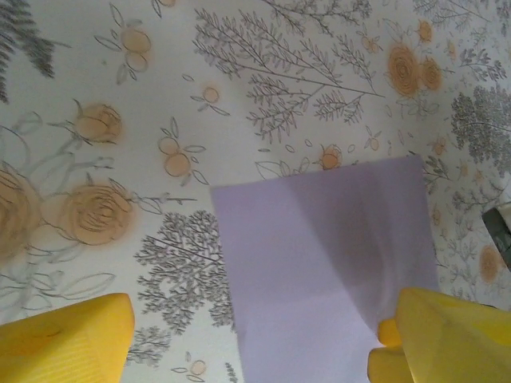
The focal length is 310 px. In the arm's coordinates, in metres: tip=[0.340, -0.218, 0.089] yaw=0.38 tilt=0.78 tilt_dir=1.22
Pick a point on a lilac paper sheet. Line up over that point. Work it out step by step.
Lilac paper sheet: pixel (323, 247)
Where the gripper would land: (184, 274)
Error right in the image ≈ 0.093 m
Error up in the image ≈ 0.008 m
Image right, in the arm's axes = (cos(yaw), sin(yaw)) = (cos(0.38), sin(0.38)) = (0.929, 0.371)
Image up, in the arm's axes = (-sin(yaw), cos(yaw)) = (-0.371, 0.929)
Move = error right · image right + error up · image up = 0.093 · (0.929, 0.371) + 0.008 · (-0.371, 0.929) = (0.083, 0.042) m
Goal = tip + move = (0.340, -0.218) + (0.083, 0.042) = (0.423, -0.176) m
Distance to move = √(0.083² + 0.042²) = 0.093 m
Lined up already (within 0.02 m)? 0.093 ≥ 0.02, so no
